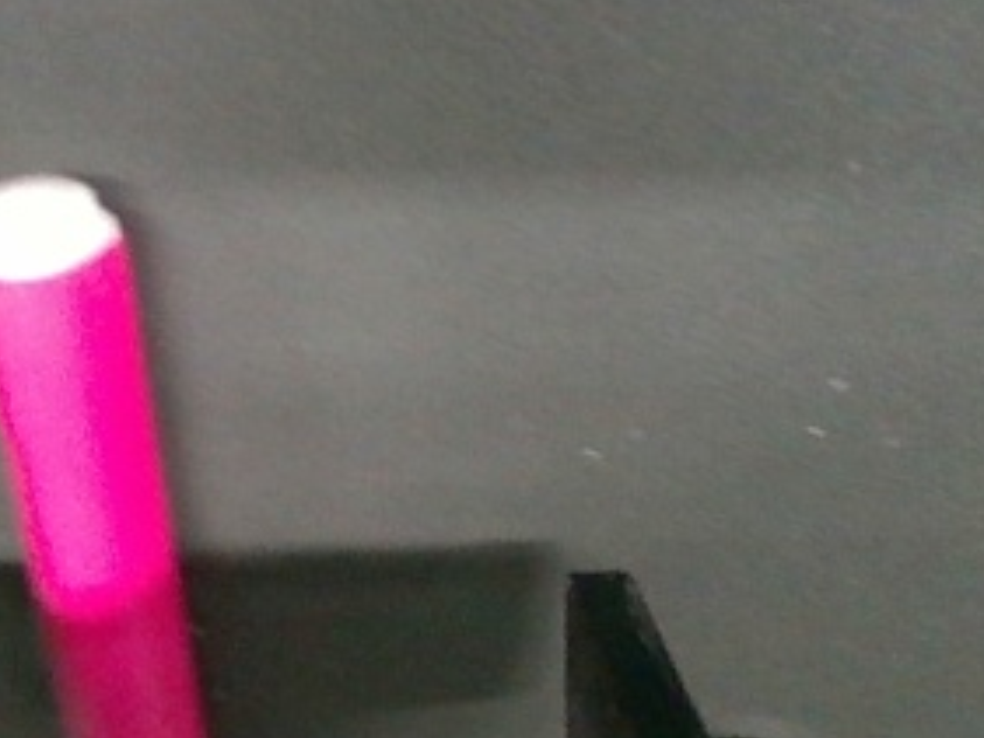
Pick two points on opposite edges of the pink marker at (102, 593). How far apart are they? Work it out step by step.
True size ≈ 1.5 cm
Edge pixels: (37, 607), (181, 578)
Apparent size = √((181 - 37)² + (607 - 578)²) = 147 px
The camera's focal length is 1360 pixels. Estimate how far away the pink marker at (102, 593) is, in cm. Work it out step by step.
Distance = focal length · true size / apparent size = 1360 · 1.5 / 147 = 13.9 cm
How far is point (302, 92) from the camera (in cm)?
13.6
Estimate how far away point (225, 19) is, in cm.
13.3
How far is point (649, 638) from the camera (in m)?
0.137
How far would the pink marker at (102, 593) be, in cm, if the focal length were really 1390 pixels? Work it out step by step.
Distance = focal length · true size / apparent size = 1390 · 1.5 / 147 = 14.2 cm
